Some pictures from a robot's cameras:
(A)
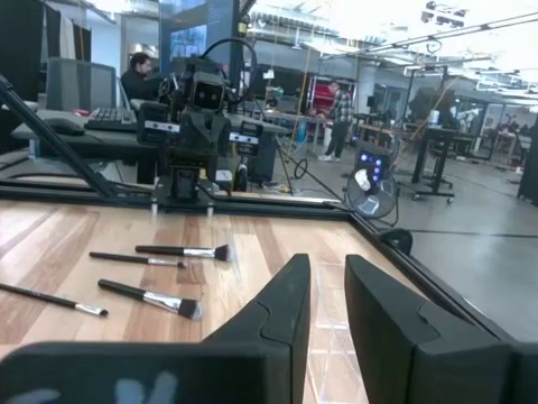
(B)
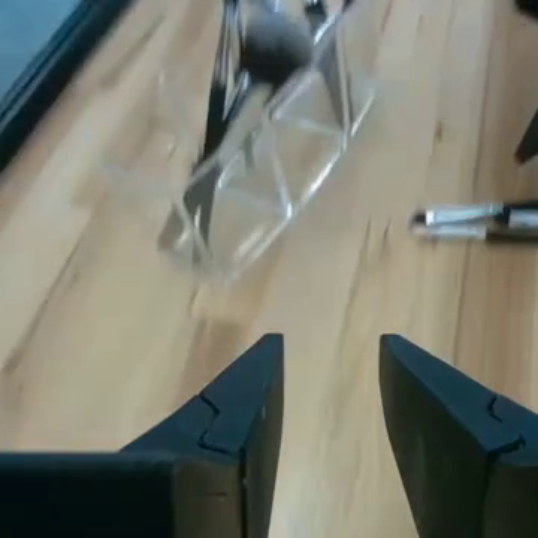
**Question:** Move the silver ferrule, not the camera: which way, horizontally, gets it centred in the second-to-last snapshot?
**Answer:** right

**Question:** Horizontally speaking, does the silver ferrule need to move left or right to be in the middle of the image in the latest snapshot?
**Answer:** left

